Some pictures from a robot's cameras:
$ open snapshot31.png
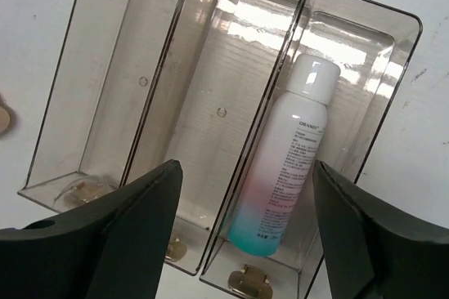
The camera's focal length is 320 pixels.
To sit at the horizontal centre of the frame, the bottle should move left.
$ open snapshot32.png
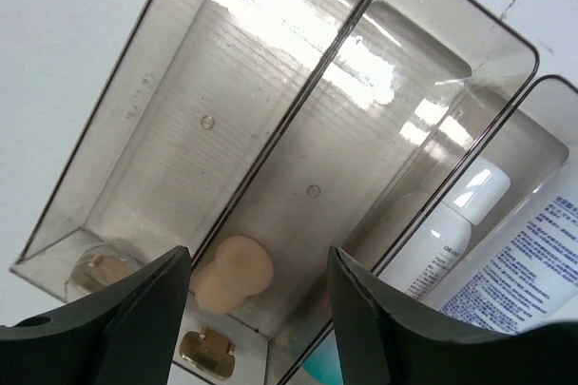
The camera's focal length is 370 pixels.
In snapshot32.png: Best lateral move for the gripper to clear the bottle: left.
